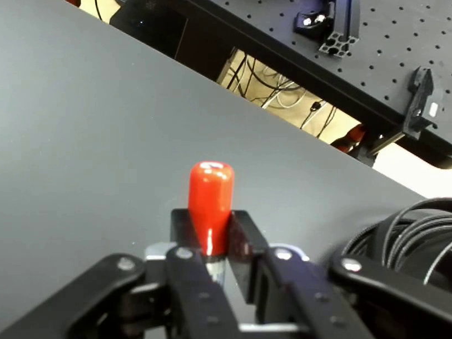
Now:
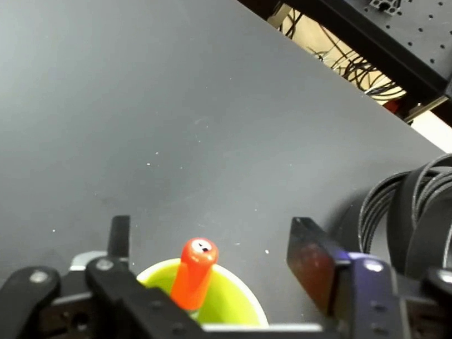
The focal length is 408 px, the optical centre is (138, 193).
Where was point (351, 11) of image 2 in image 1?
[302, 59]
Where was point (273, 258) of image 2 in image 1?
hidden
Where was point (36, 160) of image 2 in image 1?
[16, 272]
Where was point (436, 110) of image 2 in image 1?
[398, 142]
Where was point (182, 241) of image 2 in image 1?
hidden
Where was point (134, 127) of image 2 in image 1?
[108, 219]
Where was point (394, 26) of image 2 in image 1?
[345, 68]
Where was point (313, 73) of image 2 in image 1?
[273, 131]
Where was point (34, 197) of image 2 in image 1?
[19, 311]
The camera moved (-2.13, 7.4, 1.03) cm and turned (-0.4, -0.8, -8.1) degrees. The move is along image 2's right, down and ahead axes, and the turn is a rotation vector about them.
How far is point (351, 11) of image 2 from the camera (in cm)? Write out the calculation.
Same point in image 1: (302, 59)
Lens distortion: small
With the camera's turn undone = (302, 59) rotated by (0.4, 0.8, 8.1) degrees = (327, 80)
Shift in y = 80 − 11 = 69 px
Pixels from centre = 80 − 193 = -113 px
Depth = (focal length × move down − pixels from centre × move ahead) ÷ shift = (408 × 7.4 − (-113) × 1.03) ÷ 69 = (3019.2 − (-116.39)) ÷ 69 = 3135.59 ÷ 69 = 45.4 cm
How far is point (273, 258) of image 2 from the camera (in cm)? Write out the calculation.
Same point in image 1: hidden, so can't triangulate
Depth ≈ 33.3 cm
